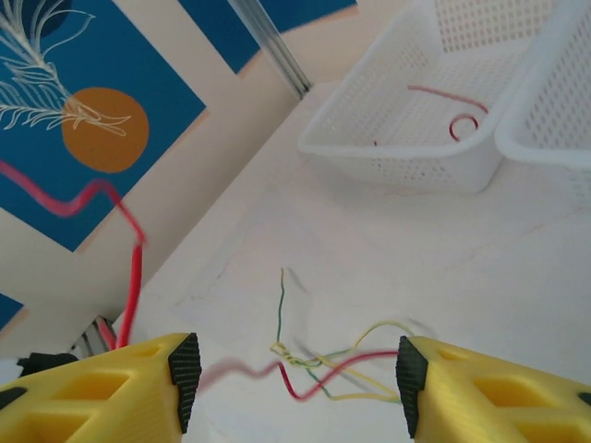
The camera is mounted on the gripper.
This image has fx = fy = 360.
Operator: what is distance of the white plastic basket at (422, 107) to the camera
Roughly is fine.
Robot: Around 55 cm.
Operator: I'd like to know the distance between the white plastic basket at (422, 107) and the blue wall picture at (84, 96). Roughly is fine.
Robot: Somewhere around 60 cm.
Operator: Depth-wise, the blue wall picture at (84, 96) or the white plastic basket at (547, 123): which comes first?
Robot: I'd say the white plastic basket.
